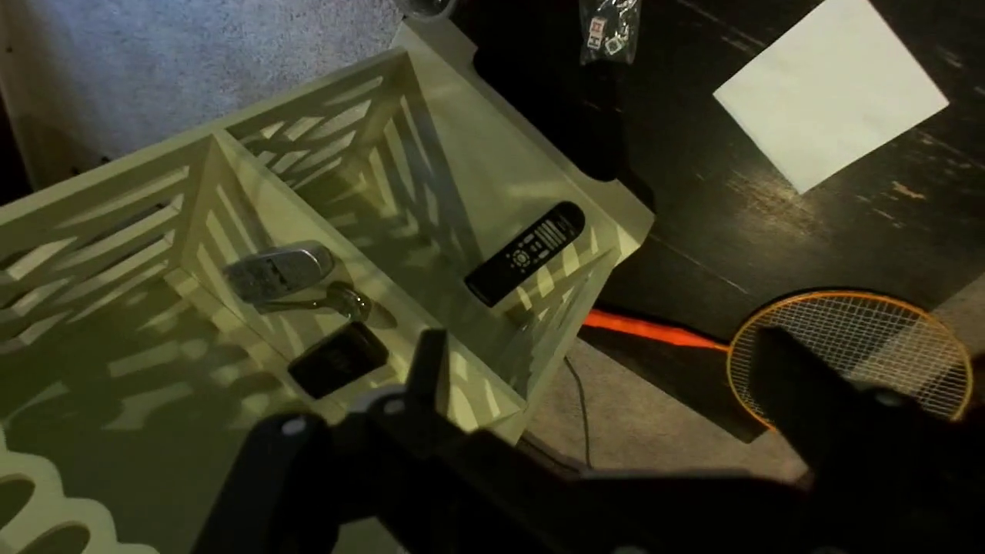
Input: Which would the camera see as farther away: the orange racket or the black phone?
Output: orange racket
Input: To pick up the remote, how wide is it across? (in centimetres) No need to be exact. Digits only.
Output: 5
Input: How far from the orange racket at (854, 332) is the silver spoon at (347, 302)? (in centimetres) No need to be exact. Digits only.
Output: 69
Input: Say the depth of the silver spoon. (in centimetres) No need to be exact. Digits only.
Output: 53
